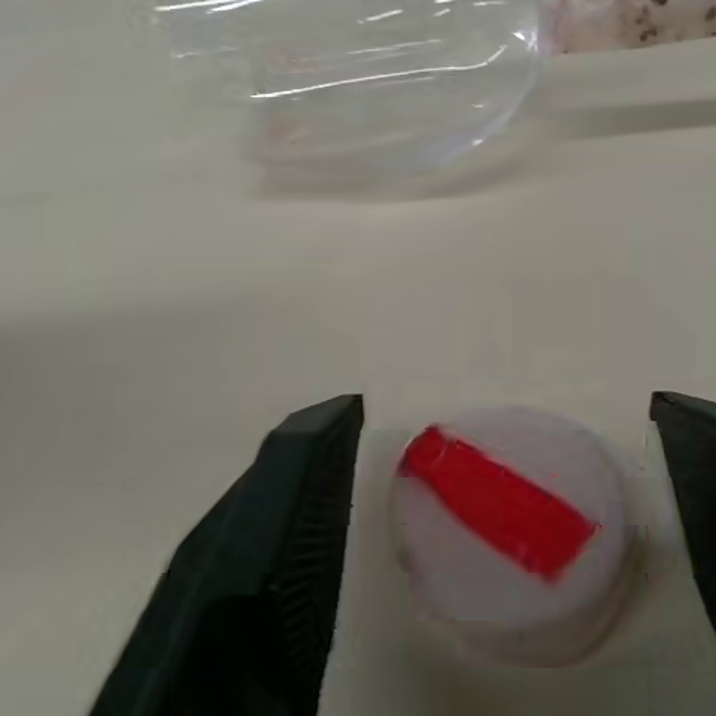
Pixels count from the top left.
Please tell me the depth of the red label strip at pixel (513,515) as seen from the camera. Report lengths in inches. About 3.3 in
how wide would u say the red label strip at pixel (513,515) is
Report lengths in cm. About 1.1 cm
